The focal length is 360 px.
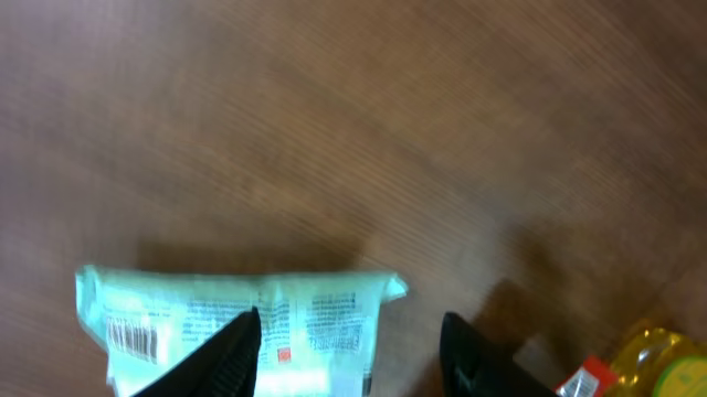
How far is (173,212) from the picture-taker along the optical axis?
0.152 m

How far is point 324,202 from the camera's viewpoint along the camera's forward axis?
0.159 m

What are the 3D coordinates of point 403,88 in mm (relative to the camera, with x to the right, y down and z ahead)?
(23, -47, 153)

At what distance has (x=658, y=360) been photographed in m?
0.190

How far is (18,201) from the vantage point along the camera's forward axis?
14.3 cm

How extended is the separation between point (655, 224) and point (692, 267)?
38 mm

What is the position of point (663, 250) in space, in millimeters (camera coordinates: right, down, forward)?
(167, 29, 190)

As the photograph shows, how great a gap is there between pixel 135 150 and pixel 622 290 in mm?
249

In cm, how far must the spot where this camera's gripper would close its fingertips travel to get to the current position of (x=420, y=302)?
9.1

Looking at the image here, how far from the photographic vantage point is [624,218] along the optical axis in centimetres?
18.2

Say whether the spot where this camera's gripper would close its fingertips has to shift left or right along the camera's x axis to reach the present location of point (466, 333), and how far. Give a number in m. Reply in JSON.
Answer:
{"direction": "right", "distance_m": 0.026}

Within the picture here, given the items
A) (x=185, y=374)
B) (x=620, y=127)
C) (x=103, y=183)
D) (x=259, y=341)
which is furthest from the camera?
(x=620, y=127)

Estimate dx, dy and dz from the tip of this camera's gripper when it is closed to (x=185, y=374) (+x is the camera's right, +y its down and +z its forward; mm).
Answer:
(-28, -4, -34)

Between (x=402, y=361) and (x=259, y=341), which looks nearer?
(x=259, y=341)

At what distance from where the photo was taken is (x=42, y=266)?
5.90 inches

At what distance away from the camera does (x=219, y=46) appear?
14.0cm

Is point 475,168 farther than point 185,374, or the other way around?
point 475,168

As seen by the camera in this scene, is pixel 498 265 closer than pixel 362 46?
No

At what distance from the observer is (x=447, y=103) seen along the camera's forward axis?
0.157 meters

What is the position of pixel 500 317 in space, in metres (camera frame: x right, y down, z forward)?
(0.078, 0.062, 0.185)

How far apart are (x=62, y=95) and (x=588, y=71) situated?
0.223 m

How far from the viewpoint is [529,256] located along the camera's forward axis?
7.06 inches

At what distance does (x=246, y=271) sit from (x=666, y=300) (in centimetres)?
22.6

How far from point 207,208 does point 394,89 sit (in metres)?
0.095

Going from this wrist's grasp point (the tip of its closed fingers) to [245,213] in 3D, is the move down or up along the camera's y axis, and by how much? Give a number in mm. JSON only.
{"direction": "up", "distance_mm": 28}

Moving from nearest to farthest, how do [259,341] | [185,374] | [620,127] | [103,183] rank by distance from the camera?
[185,374]
[259,341]
[103,183]
[620,127]
